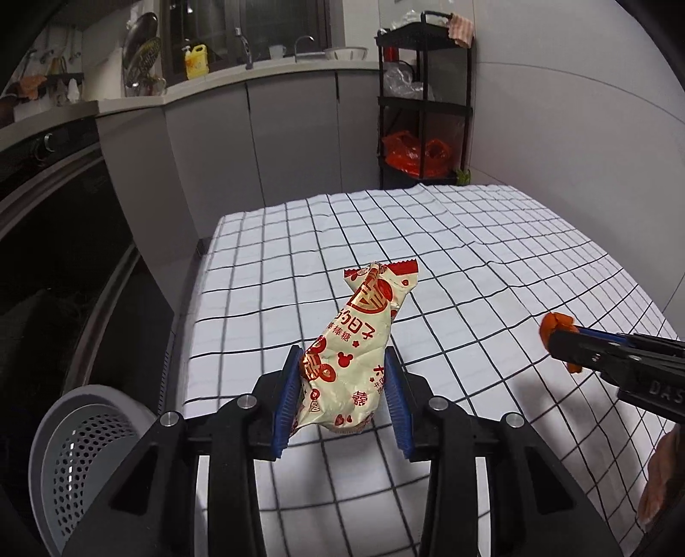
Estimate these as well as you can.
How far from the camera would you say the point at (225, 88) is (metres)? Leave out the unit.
0.718
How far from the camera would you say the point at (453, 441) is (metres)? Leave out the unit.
0.058
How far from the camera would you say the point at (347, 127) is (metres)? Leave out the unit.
0.955
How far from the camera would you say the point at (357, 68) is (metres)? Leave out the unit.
0.787
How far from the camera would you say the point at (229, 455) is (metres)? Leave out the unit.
0.052
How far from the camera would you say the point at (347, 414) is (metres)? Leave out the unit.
0.099
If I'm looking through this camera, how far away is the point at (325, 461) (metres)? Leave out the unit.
0.152
